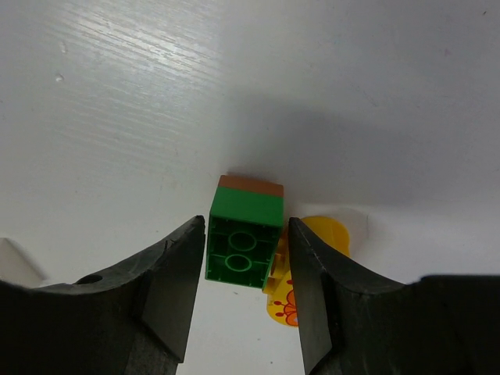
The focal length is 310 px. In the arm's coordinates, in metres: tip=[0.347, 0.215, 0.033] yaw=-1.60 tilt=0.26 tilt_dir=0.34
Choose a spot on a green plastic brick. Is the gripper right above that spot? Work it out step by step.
Green plastic brick: pixel (244, 234)
Where the gripper would land: (245, 223)
Gap right in the picture: about 0.001 m
Gap up in the picture: about 0.000 m
Picture right, in the arm's axes = (cos(yaw), sin(yaw)) = (cos(-1.60), sin(-1.60)) = (-0.029, -1.000)
Picture up, in the arm's axes = (-sin(yaw), cos(yaw)) = (1.000, -0.029)
Move = gap right * picture right + gap up * picture up = 0.001 * (-0.029, -1.000) + 0.000 * (1.000, -0.029) = (0.000, -0.001) m
Goal = tip + move = (0.347, 0.215) + (0.000, -0.001) = (0.347, 0.214) m
Distance to move = sqrt(0.000^2 + (-0.001)^2) = 0.001 m
Lined up (within 0.02 m)? 0.001 < 0.02, so yes
